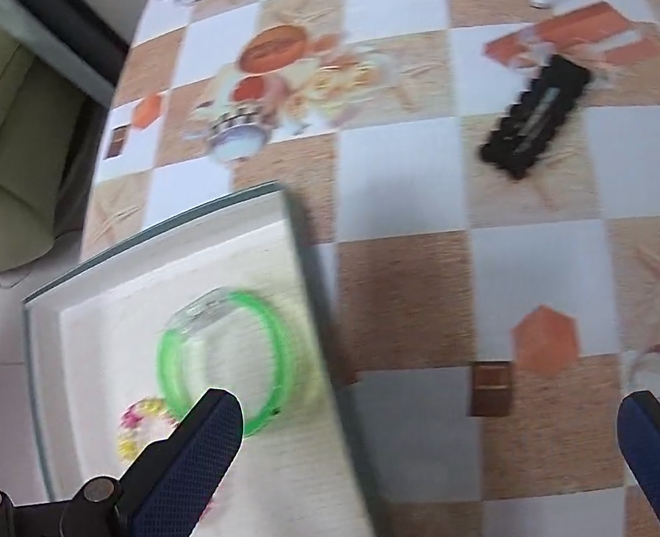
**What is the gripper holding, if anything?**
Nothing

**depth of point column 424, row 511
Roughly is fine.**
About 0.19 meters from the camera.

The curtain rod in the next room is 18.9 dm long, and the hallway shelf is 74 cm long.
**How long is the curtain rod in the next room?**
The curtain rod in the next room is 18.9 dm long.

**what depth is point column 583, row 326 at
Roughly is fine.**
Estimated at 0.18 meters.

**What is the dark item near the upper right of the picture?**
It is a narrow black object with bumpy, notched edges, lying on the tablecloth.

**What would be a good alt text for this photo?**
A robot gripper hovers over a checkered tablecloth with a shallow white tray holding a green bracelet and a colorful beaded ring.

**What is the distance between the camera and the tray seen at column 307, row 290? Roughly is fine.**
0.20 meters.

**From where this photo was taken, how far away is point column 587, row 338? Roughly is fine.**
That's 0.18 meters.

